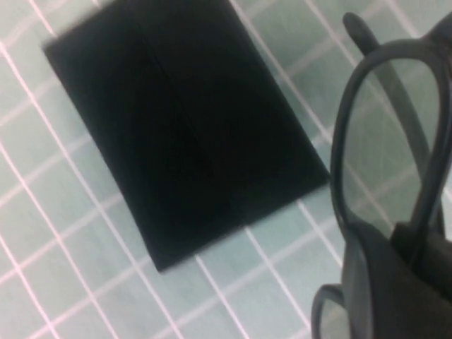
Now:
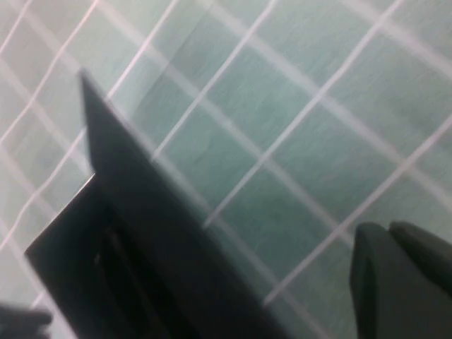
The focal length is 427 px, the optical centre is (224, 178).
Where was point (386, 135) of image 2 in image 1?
[321, 38]
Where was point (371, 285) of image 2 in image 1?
on the gripper
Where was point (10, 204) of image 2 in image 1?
out of view
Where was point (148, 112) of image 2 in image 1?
out of view
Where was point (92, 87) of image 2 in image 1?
out of view
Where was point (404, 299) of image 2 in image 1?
on the gripper
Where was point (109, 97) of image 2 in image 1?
out of view
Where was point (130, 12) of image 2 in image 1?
out of view
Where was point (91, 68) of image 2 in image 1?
out of view
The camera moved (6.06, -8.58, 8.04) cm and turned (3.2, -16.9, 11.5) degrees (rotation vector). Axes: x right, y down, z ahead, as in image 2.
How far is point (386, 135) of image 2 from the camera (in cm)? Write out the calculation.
In image 1: (321, 38)
Lens distortion: small
Without the rotation = (321, 38) rotated by (-3.2, 16.9, -11.5) degrees = (431, 19)
Shift in y = 19 − 135 = -116 px
Pixels from centre = 19 − 178 = -159 px
Depth = (focal length × move down − pixels from centre × move ahead) / shift = (427 × (-8.58) − (-159) × 8.04) / (-116) = (-3663.66 − (-1278.36)) / (-116) = -2385.3 / (-116) = 20.6 cm
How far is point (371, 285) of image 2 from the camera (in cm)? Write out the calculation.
In image 1: it moves with the camera, so can't triangulate
Depth ≈ 10.2 cm
